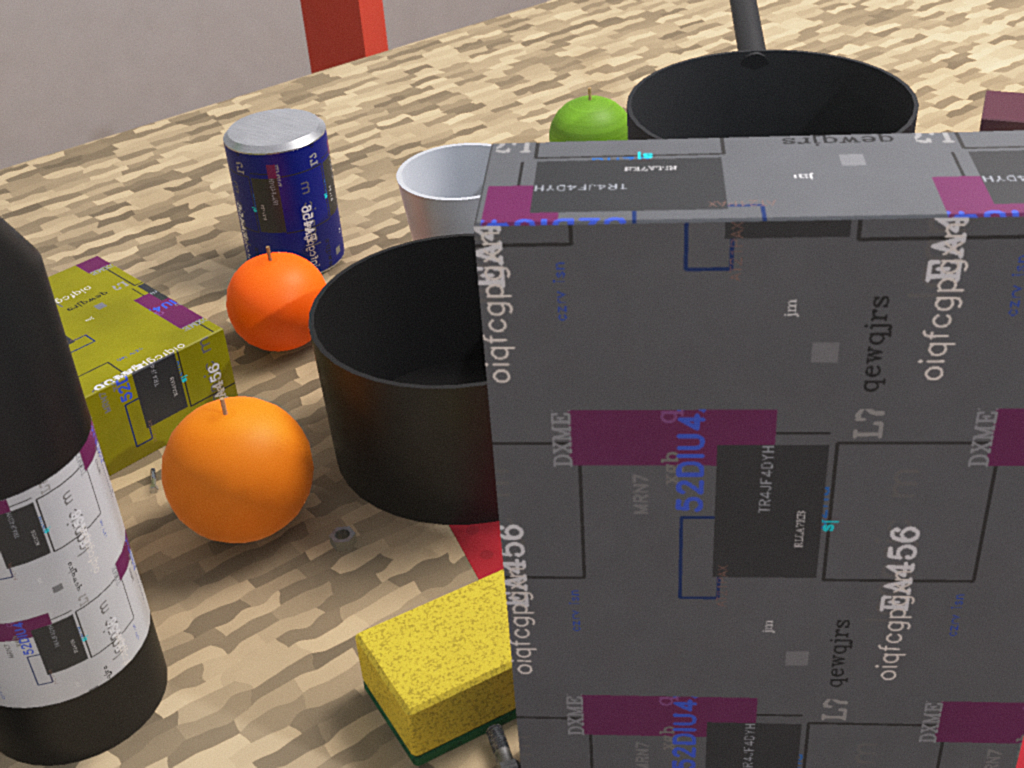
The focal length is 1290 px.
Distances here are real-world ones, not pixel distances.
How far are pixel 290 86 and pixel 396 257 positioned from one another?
56.1 centimetres

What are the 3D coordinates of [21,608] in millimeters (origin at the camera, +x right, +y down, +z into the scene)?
(-207, 95, 544)

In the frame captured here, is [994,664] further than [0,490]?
No

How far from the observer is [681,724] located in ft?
1.628

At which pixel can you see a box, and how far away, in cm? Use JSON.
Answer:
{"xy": [137, 358], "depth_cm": 77.5}

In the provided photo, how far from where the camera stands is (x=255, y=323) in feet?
2.777

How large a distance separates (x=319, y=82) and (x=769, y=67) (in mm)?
504

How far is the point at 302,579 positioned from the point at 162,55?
8.809 feet

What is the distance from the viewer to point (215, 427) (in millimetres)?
684

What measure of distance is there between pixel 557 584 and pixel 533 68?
0.918 m

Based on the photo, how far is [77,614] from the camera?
22.04 inches

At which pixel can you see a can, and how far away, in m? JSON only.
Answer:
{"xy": [285, 186], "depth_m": 0.914}

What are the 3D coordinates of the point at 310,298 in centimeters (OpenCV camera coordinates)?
(-13.4, -5.7, 85.2)

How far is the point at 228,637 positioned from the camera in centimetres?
66.0

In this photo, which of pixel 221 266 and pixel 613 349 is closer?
pixel 613 349

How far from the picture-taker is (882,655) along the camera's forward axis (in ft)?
1.532

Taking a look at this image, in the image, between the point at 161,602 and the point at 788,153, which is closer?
the point at 788,153

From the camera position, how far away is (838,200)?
1.238 feet

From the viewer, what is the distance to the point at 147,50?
3090 mm
